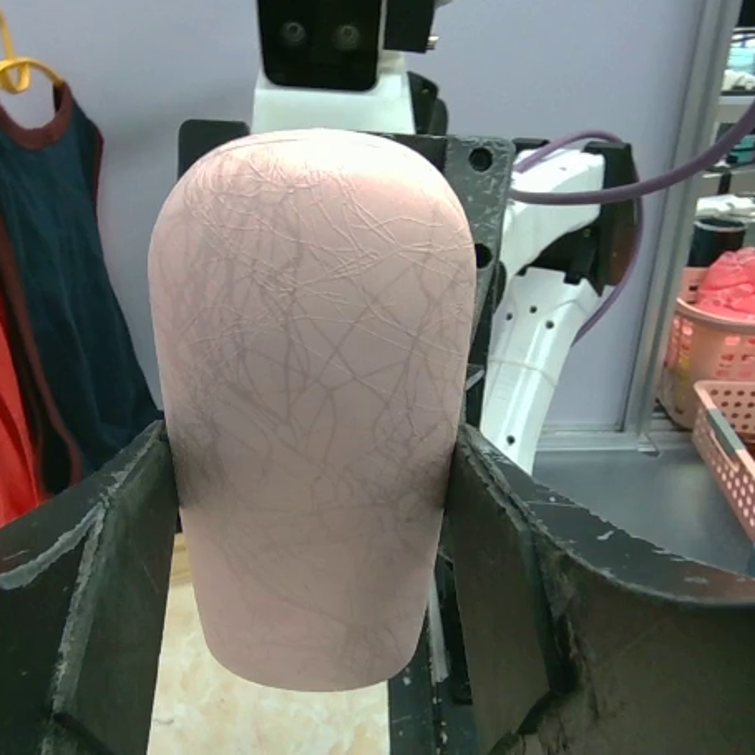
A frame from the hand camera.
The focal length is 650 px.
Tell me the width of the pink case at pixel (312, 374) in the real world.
5.7cm

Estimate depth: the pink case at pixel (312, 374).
11.3cm

